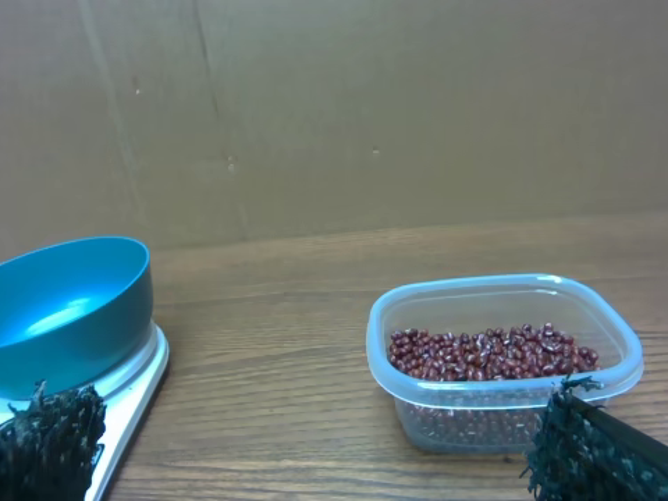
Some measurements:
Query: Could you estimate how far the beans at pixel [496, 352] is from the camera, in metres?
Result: about 0.317 metres
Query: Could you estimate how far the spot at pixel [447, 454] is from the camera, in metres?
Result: about 0.295 metres
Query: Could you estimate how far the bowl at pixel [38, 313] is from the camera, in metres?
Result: about 0.409 metres
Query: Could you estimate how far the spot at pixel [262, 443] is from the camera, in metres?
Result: about 0.321 metres
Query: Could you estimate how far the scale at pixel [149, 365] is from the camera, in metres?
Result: about 0.373 metres
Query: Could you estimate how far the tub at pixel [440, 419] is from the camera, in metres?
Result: about 0.270 metres
